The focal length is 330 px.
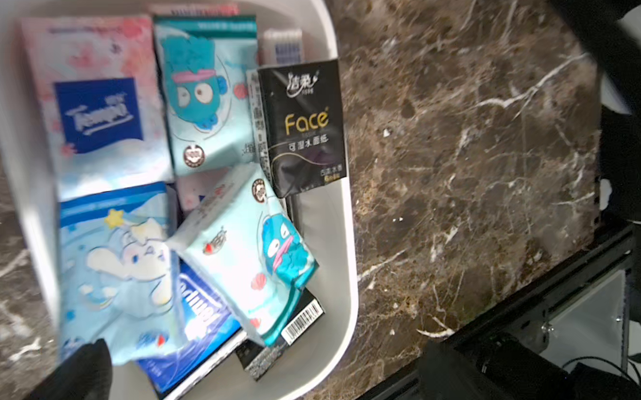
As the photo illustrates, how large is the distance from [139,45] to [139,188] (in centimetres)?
6.1

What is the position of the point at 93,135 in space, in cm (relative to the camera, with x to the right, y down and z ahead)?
(-10.1, -2.7, 13.0)

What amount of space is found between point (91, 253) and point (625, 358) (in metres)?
0.779

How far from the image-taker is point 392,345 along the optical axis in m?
0.352

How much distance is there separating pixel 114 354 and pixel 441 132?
305 millimetres

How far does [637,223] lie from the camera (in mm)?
546

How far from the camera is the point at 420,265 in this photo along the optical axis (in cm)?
35.0

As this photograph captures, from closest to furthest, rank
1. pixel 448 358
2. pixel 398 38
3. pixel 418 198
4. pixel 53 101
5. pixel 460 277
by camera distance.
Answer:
pixel 448 358 < pixel 53 101 < pixel 398 38 < pixel 418 198 < pixel 460 277

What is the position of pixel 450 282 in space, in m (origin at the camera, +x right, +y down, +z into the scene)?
(0.132, 0.080, 0.378)

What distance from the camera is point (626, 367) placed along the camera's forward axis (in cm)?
62.4

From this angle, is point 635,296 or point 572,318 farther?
point 635,296

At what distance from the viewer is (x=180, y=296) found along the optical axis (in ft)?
0.488

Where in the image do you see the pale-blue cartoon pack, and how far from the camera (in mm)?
(116, 265), 134 mm

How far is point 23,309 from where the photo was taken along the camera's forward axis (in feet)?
0.585

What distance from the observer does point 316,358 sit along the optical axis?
22.9cm

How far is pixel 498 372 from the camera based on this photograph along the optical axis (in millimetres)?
390

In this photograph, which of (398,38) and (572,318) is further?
(572,318)

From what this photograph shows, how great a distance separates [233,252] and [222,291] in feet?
0.063
